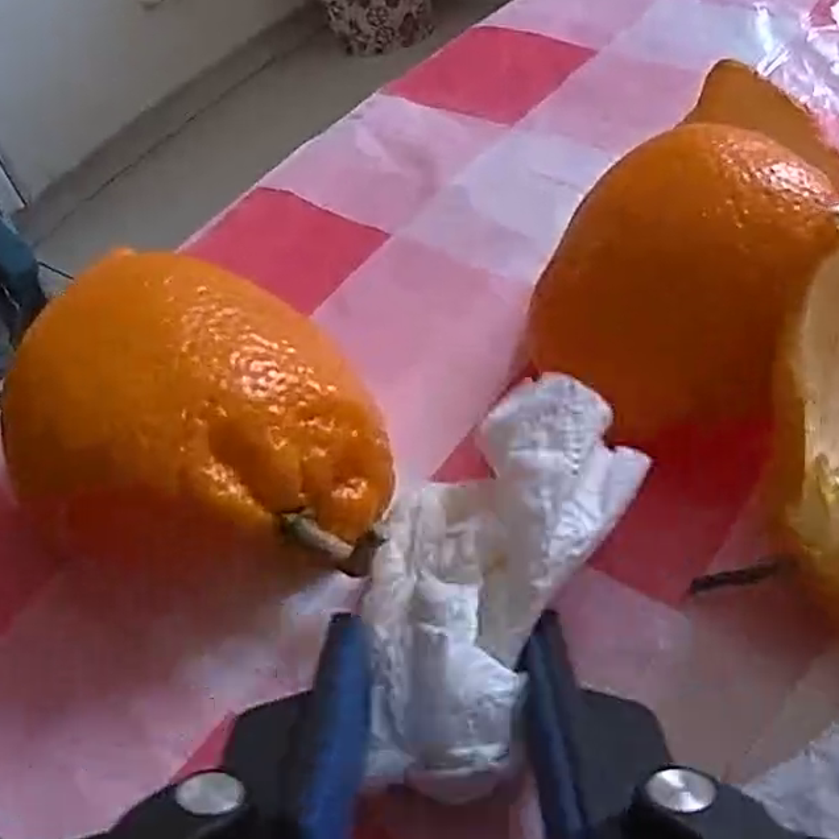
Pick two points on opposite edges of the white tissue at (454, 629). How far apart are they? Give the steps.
Actual size ~ 6.9 cm
Edges: (384, 781), (570, 379)
Size in pixels = sqrt((570 - 384)**2 + (781 - 379)**2) = 443 px
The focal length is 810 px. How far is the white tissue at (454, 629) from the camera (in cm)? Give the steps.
Distance from the camera = focal length * actual size / size in pixels = 810 * 6.9 / 443 = 12.6 cm
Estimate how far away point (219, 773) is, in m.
0.081
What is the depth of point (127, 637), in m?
0.144
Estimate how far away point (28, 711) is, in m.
0.136
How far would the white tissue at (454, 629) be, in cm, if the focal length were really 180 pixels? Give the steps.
Distance from the camera = focal length * actual size / size in pixels = 180 * 6.9 / 443 = 2.8 cm
